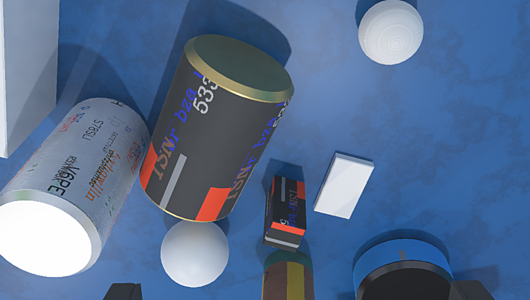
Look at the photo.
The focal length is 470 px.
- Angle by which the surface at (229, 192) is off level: 42°
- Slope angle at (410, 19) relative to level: 50°
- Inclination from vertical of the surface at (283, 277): 0°
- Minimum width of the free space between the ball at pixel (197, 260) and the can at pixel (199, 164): 4 centimeters
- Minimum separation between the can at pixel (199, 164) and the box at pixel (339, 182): 6 centimeters
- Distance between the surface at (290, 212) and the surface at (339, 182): 5 centimeters
